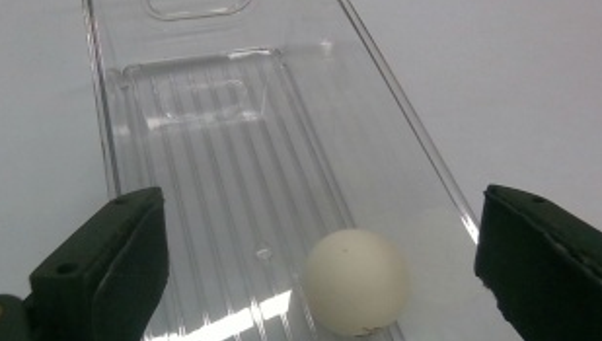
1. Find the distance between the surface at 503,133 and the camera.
249 mm
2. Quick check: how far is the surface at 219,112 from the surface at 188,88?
23 mm
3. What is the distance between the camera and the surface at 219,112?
226 mm
